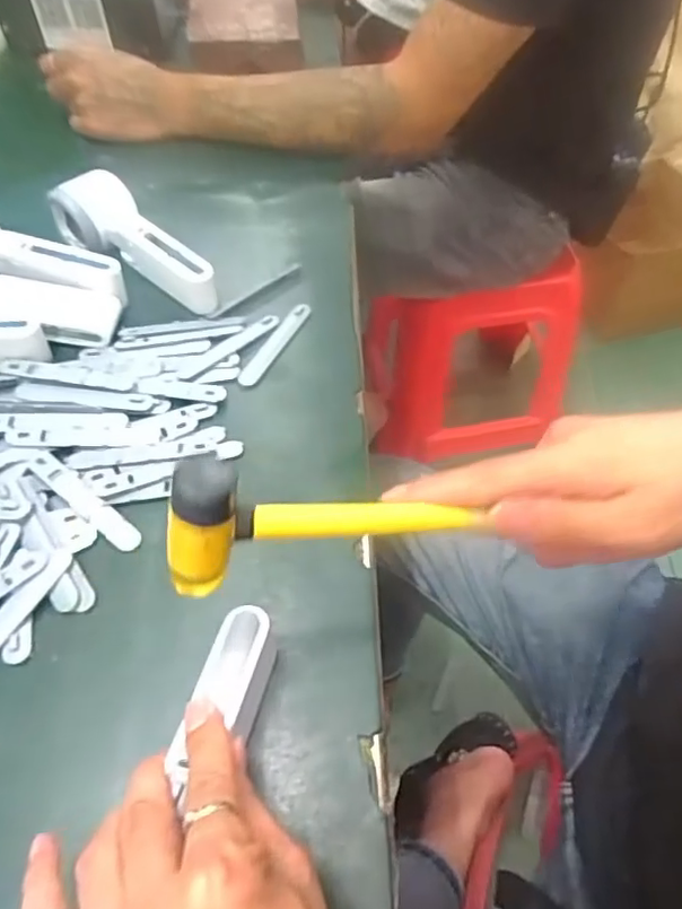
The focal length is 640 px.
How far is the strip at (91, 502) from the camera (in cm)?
40.4
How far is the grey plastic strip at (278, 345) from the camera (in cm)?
49.8
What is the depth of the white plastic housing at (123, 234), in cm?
52.4
